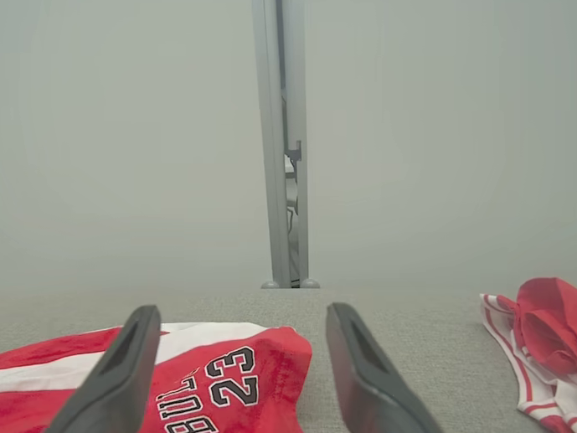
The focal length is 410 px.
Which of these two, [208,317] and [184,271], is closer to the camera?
[208,317]

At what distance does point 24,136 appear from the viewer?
0.774 m

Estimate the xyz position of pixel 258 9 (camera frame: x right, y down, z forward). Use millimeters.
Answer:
(-50, -316, 689)

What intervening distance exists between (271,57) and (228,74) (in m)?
0.075

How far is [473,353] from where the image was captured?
33.9cm

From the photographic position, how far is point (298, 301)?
1.469 feet

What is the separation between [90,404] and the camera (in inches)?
2.64

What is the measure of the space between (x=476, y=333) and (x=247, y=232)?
48.6 centimetres

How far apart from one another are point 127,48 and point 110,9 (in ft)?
0.206

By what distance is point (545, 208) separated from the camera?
2.371 feet

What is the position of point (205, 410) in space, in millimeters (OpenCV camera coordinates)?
(-44, 105, 208)

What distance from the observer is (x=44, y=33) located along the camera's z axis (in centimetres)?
72.0

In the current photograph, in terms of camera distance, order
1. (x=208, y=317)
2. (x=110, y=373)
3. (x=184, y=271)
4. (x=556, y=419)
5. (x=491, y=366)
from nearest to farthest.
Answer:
(x=110, y=373)
(x=556, y=419)
(x=491, y=366)
(x=208, y=317)
(x=184, y=271)

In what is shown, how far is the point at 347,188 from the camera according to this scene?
752mm

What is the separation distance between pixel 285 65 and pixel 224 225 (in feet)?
0.953

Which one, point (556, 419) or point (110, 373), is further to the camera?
point (556, 419)

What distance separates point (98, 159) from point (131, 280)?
25.3 centimetres

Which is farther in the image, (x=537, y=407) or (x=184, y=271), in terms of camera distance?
(x=184, y=271)

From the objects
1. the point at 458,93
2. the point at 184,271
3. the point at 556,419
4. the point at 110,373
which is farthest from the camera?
the point at 184,271

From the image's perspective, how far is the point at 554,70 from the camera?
669 millimetres

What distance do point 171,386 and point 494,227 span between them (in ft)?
2.179

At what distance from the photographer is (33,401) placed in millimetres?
240

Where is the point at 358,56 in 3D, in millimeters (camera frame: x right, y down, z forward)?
(104, -241, 693)
